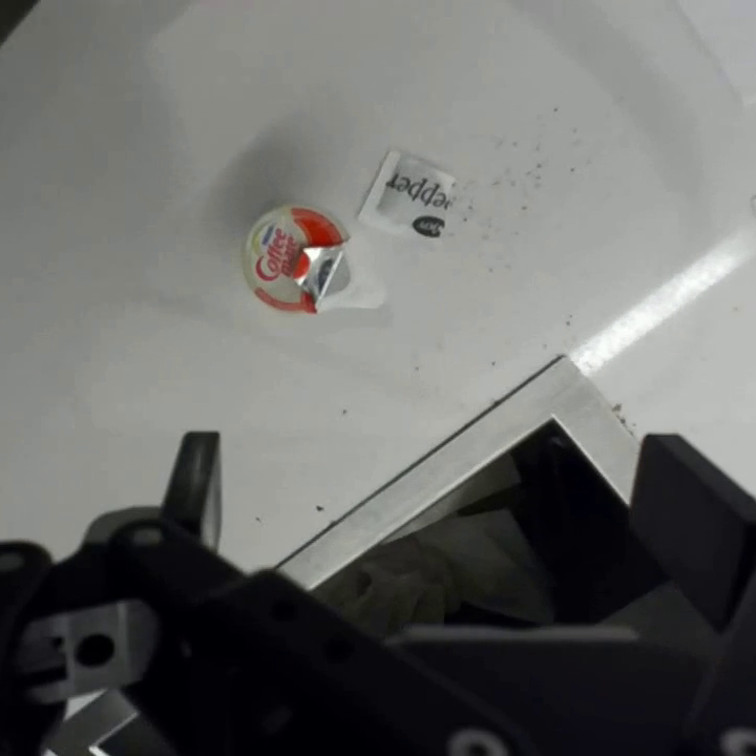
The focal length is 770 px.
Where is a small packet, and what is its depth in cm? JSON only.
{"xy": [408, 201], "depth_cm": 26.1}
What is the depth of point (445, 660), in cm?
8.9
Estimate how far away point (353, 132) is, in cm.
25.4
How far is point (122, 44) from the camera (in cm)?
24.9
